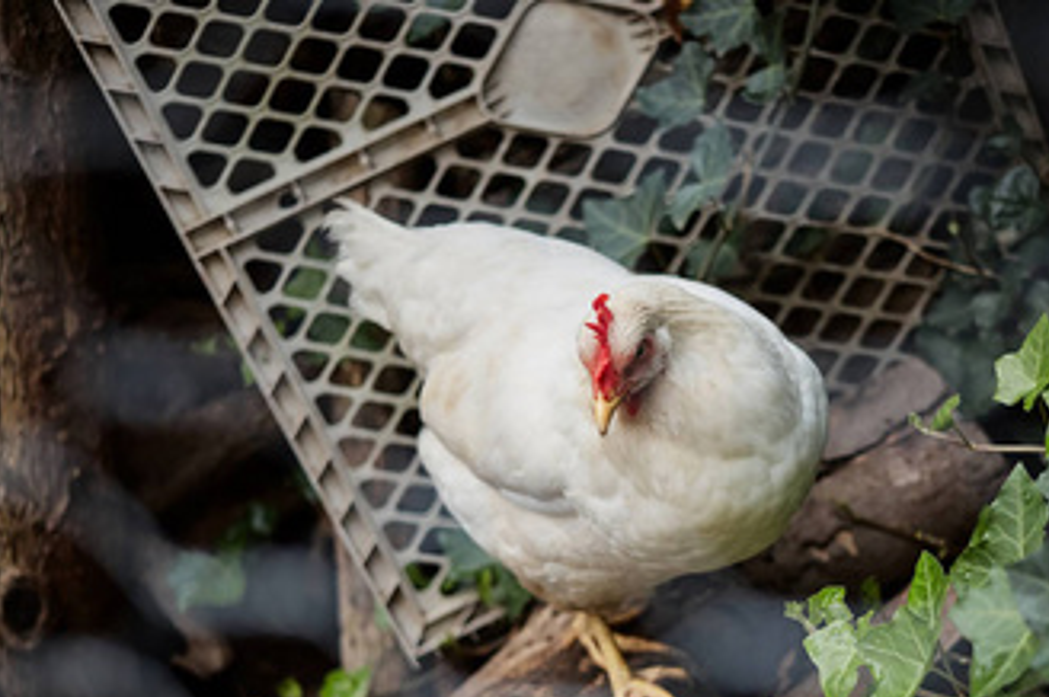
**How far into the scene is the green leaf located at (903, 650), counting from the camera in m? Return JSON.**
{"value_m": 1.2}

**How far into the scene is the point at (599, 516), counting from the camera in m? Return JSON.**
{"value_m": 1.3}

**How far into the scene is the point at (724, 452), counting from the camera in m? Return JSON.**
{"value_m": 1.3}

**How far into the scene is the white hen, counting from the camera in m? Return JSON.**
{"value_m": 1.3}

